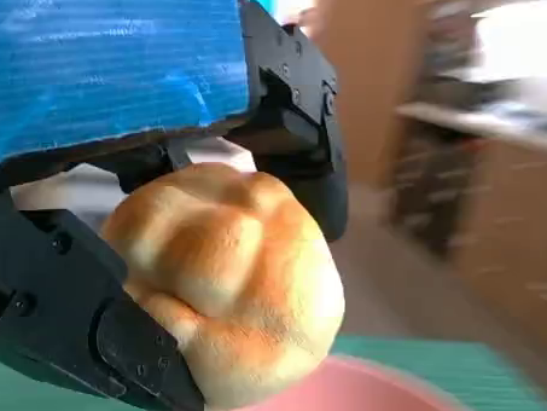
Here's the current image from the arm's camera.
Question: Estimate how far from the lens point (533,22) is.
Answer: 2.65 m

Question: What depth does the camera see point (215,268) at?
Answer: 0.12 m

Question: Can you measure point (540,93) to the roll at (227,287)?
Answer: 2.88 m

Question: Where along the depth axis is the roll at (227,287), counting from the camera?
Answer: 0.12 m

Question: Given point (356,250) and point (409,145), return the one closer to the camera.
Answer: point (356,250)

Question: At what distance from the camera does point (500,144) appear?
Answer: 2.23 m

